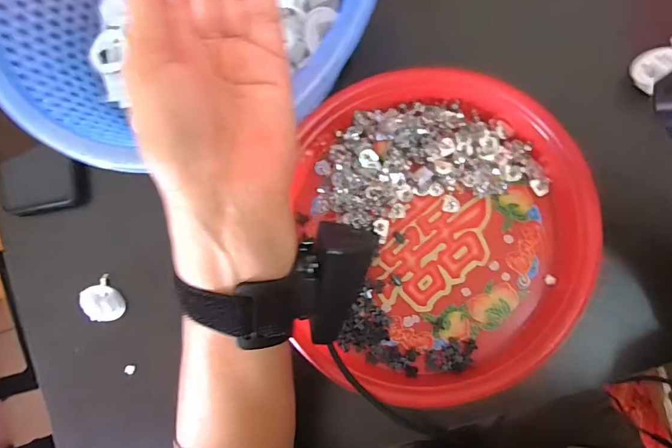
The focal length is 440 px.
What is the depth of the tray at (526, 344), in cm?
32.7
